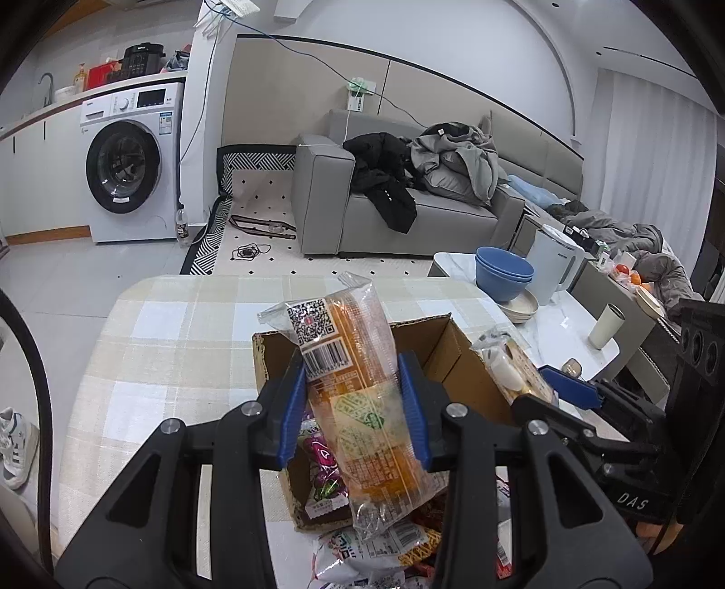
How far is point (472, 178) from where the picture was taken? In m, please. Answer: About 1.95 meters from the camera.
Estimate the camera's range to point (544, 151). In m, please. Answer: That's 2.66 meters.
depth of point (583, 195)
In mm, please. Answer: 3214 millimeters from the camera.
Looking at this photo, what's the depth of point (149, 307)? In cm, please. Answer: 43 centimeters or so.
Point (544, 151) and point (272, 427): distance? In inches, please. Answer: I get 157 inches.
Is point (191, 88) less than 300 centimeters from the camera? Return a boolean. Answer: True
